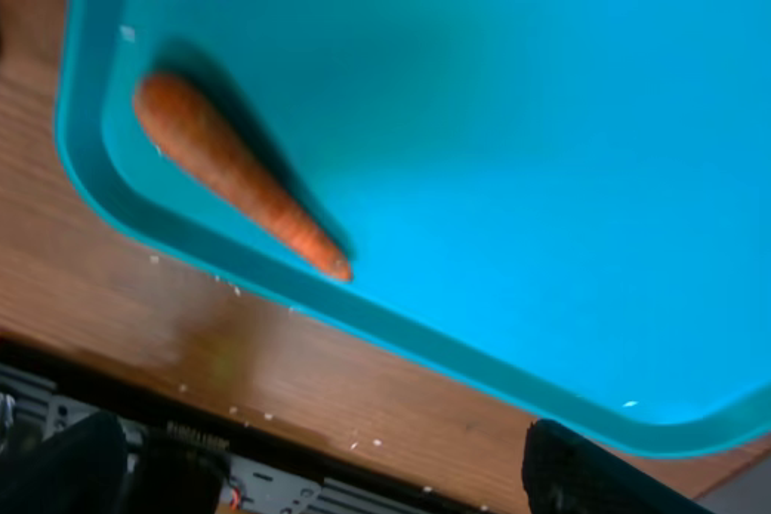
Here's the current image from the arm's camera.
> In which lateral direction, left or right, does the orange carrot seen at (x=187, y=128) sit relative to the gripper?
[1] right [2] left
2
> fingertips to the orange carrot seen at (x=187, y=128), forward component along the gripper's pointing direction only?
[1] 0.12 m [2] 0.19 m
1
